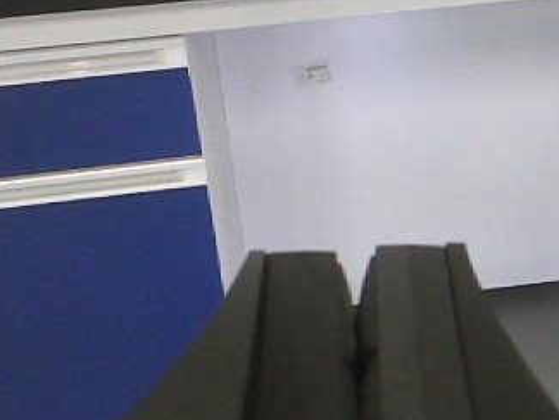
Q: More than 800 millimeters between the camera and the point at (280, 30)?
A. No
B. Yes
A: B
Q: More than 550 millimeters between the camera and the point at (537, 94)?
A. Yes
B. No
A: A
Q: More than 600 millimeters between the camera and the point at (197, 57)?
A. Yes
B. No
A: A
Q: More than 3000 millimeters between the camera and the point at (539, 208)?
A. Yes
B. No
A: B
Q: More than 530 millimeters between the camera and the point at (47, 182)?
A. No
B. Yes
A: B
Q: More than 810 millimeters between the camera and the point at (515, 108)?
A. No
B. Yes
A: B
